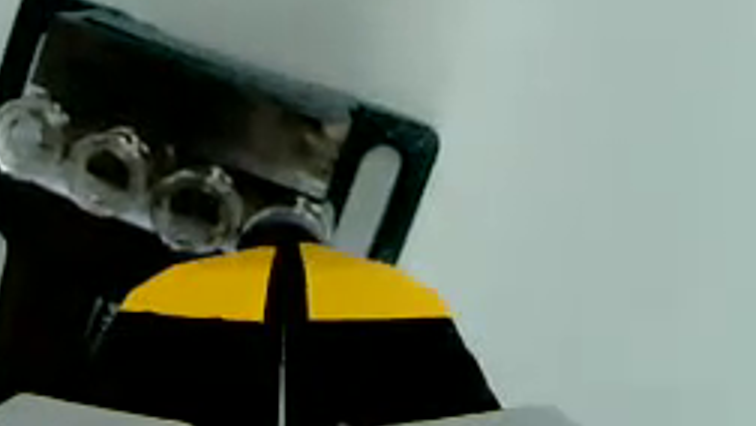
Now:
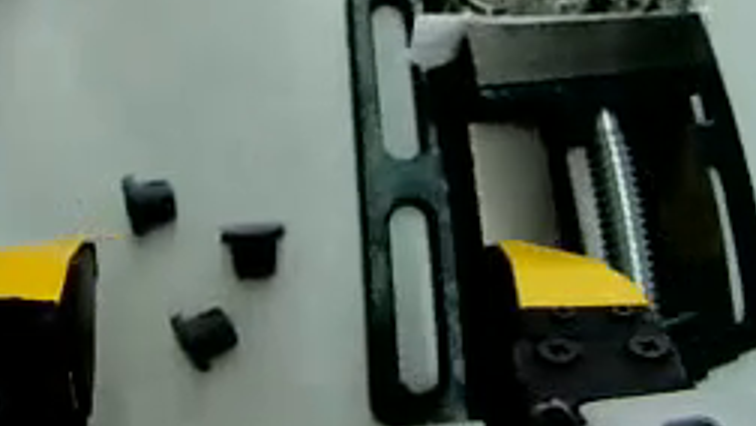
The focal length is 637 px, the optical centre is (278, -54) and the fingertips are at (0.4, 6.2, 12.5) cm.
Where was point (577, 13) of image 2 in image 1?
[117, 212]
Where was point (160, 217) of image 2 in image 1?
out of view
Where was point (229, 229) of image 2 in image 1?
out of view
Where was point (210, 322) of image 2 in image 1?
out of view
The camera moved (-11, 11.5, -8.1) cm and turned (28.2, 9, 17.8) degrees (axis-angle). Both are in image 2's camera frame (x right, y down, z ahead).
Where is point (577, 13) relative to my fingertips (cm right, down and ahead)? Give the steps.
In image 1: (117, 212)
Lens distortion: significant, but it mostly cancels in the depth
Without the rotation = (117, 212) rotated by (-28.2, -9, -17.8) degrees = (103, 854)
Shift in y = 854 - 13 = 841 px
Pixels from centre = 854 - (-54) = 908 px
Depth = (focal length * move down - pixels from centre * move ahead) / shift = (637 * 11.5 - 908 * (-8.1)) / 841 = (7325.5 - (-7354.8)) / 841 = 14680.3 / 841 = 17.5 cm
Right of the camera ≈ 8.9 cm
Down from the camera ≈ 2.0 cm
From the fingertips = (right, down, depth) - fingertips = (8.9, 2.0, 17.5) - (0.4, 6.2, 12.5) = (8.5, -4.2, 5.0) cm
Is that point where the fingertips would close? no
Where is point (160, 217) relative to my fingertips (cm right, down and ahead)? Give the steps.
In image 1: out of view, so can't triangulate
Depth ≈ 17.7 cm
Right of the camera ≈ -3.6 cm
Down from the camera ≈ 8.1 cm
From the fingertips = (right, down, depth) - fingertips = (-3.6, 8.1, 17.7) - (0.4, 6.2, 12.5) = (-4.0, 1.9, 5.2) cm
Is that point where the fingertips would close? no
